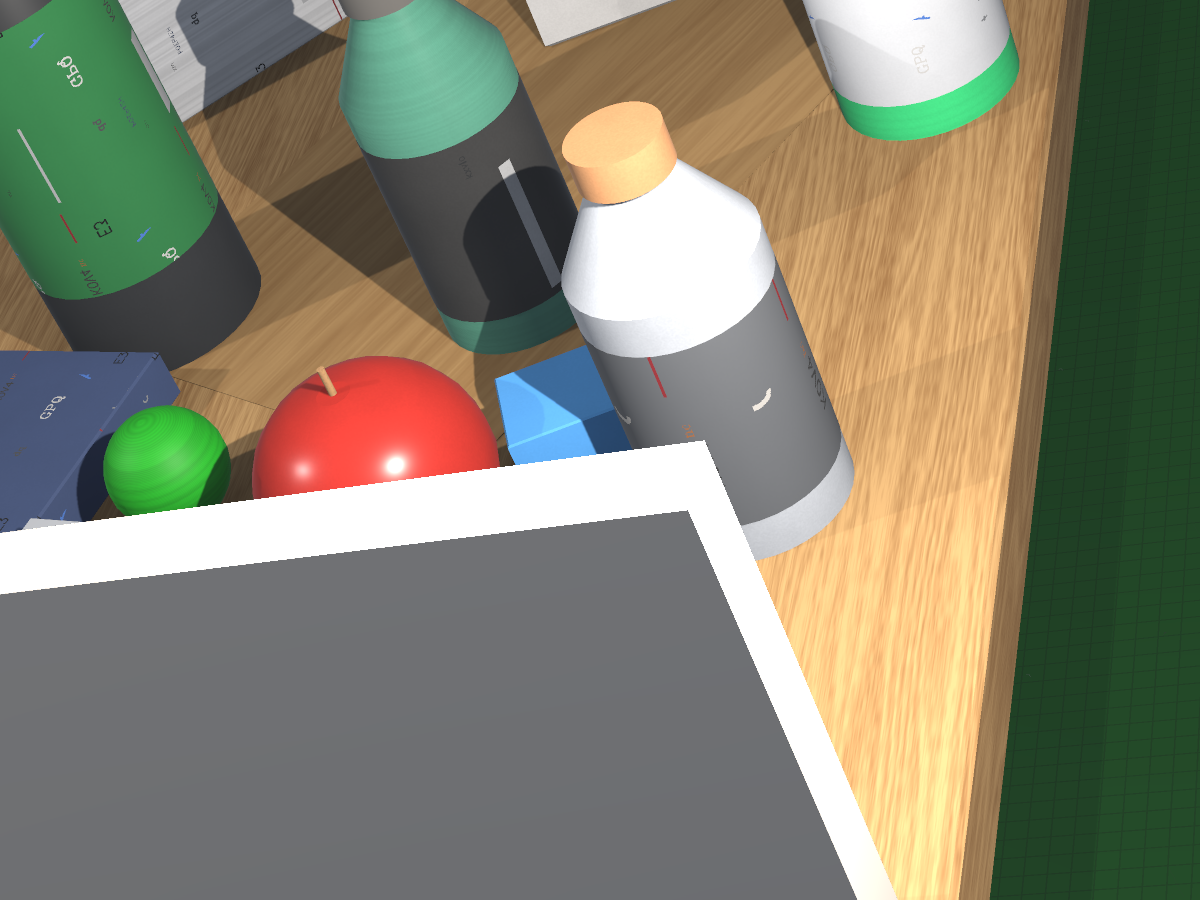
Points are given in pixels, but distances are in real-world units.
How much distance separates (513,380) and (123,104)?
19.1cm

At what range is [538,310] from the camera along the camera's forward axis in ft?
3.215

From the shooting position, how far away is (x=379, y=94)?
93.0cm

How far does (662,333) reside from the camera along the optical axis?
81.2 cm

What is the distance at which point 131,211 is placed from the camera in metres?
1.014

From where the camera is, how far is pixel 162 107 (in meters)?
1.020

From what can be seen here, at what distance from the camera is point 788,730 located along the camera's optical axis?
597 mm

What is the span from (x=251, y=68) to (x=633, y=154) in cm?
43.8

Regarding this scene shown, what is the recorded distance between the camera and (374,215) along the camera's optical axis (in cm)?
108.6

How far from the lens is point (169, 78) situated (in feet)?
3.866

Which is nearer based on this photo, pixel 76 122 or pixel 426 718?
pixel 426 718

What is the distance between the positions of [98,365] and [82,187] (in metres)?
0.069

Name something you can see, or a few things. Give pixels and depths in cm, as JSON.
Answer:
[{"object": "bottle", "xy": [699, 327], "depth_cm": 81.2}]

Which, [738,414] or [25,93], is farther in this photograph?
[25,93]

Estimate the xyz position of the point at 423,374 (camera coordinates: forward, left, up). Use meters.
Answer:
(0.887, 0.055, 0.023)

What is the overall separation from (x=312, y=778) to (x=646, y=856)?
76mm

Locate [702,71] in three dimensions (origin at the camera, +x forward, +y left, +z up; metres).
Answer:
(1.083, -0.039, 0.143)

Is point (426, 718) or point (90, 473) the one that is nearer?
point (426, 718)
